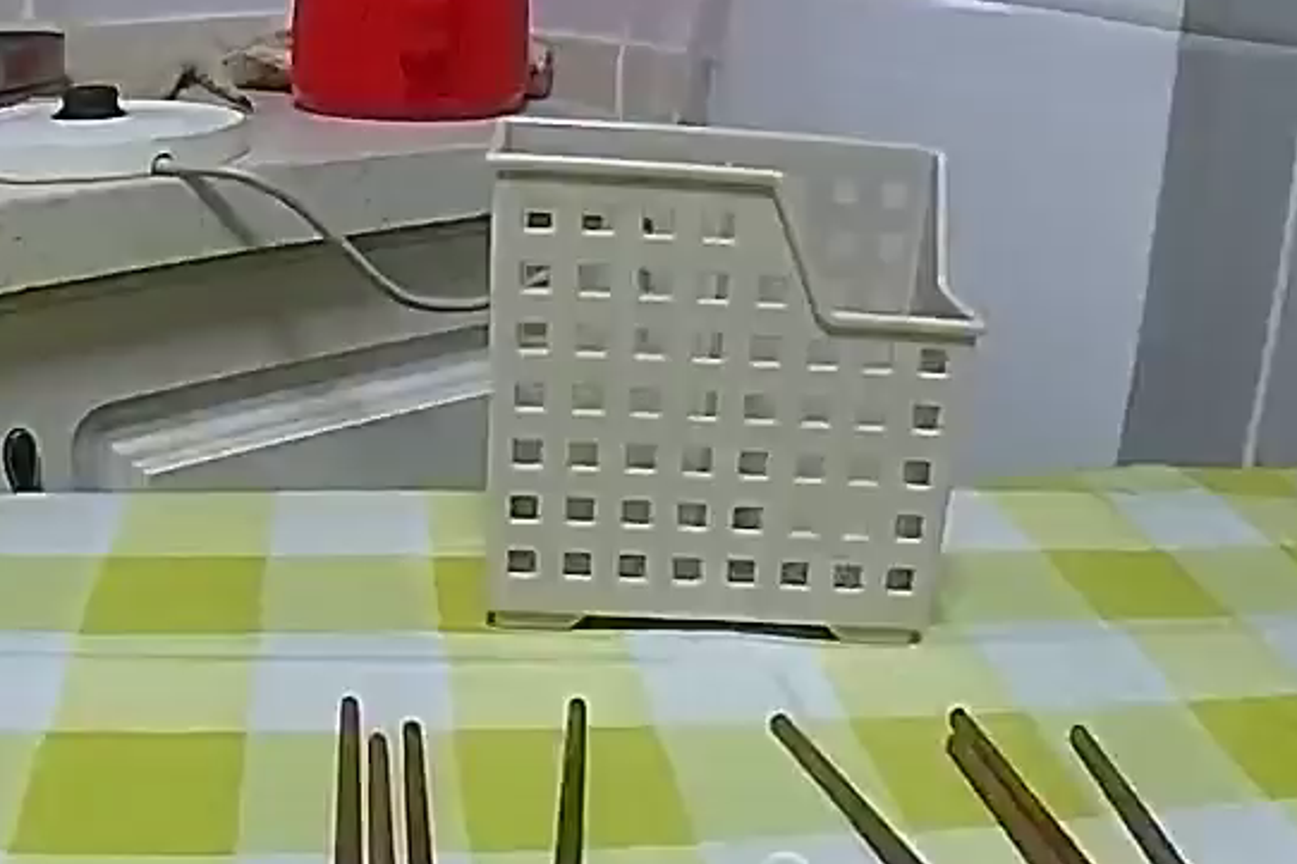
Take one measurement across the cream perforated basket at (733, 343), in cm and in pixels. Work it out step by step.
Physical span ≈ 14.1 cm
Edges: (490, 369), (966, 387)
Apparent span = sqrt((966 - 490)^2 + (387 - 369)^2) = 476 px
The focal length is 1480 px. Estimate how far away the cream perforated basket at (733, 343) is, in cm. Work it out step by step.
Depth = focal length * physical span / apparent span = 1480 * 14.1 / 476 = 43.8 cm
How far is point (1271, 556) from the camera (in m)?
0.542
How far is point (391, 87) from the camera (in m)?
0.789
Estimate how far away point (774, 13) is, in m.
0.794
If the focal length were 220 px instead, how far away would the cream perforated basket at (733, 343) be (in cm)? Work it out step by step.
Depth = focal length * physical span / apparent span = 220 * 14.1 / 476 = 6.5 cm
